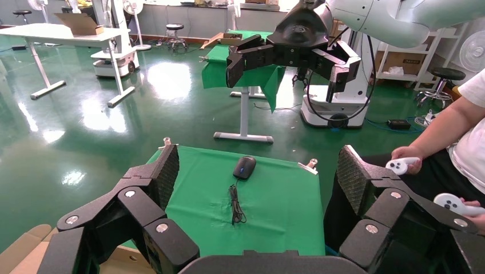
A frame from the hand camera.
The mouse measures 6.5 cm across.
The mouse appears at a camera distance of 86.3 cm.
